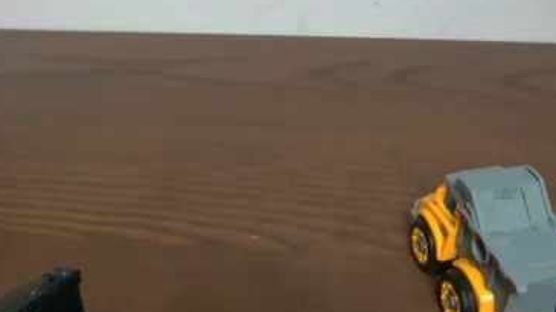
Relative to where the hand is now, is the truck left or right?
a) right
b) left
a
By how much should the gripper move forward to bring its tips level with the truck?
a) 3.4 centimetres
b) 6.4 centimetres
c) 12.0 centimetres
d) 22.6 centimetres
c
